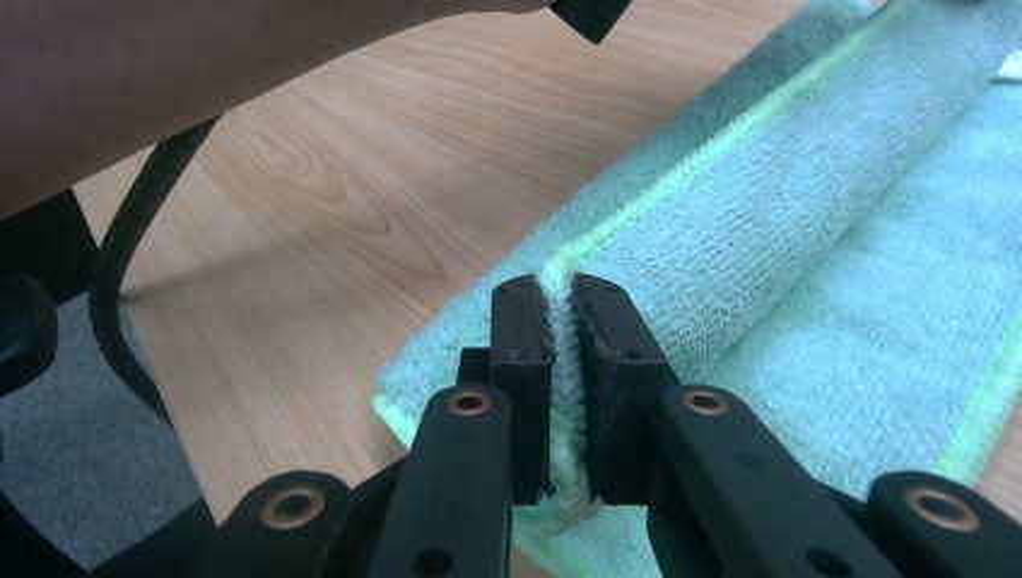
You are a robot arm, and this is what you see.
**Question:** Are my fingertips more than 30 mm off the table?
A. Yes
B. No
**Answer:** A

